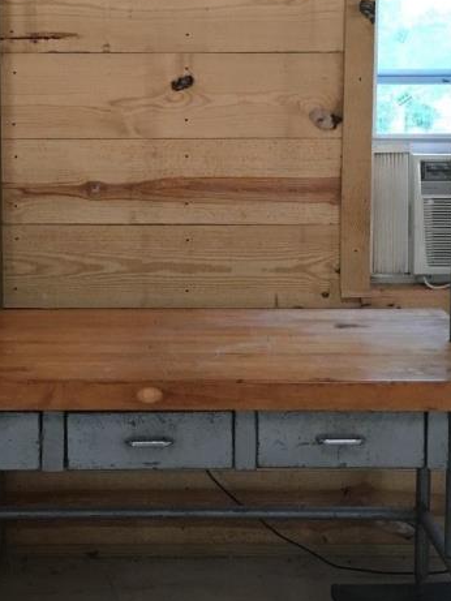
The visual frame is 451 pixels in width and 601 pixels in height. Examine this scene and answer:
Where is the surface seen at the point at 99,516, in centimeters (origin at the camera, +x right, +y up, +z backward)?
(-32, -54, -256)

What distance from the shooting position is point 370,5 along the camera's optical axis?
103 inches

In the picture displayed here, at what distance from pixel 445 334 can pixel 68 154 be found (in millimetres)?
1101

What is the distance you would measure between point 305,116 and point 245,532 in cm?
118

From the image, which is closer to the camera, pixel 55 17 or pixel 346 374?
pixel 346 374

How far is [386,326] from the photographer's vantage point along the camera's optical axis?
2.31m

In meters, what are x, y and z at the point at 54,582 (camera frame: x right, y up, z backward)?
(-0.46, -0.75, -2.76)

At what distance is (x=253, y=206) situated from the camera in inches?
108

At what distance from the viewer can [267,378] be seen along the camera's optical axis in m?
1.90

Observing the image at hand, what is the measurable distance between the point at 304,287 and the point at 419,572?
2.54 ft

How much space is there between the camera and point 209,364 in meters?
1.98

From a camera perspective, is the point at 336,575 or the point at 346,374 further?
the point at 336,575

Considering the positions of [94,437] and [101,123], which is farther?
[101,123]

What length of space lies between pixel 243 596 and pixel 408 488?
565 mm

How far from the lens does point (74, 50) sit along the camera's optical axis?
261cm

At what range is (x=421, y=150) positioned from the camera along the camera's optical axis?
9.22 ft

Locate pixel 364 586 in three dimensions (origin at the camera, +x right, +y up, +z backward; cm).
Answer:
(34, -71, -264)

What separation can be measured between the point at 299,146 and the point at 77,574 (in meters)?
1.31

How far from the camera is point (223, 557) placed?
2.91 metres

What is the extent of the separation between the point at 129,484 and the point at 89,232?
712mm

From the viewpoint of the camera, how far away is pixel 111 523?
9.50 ft
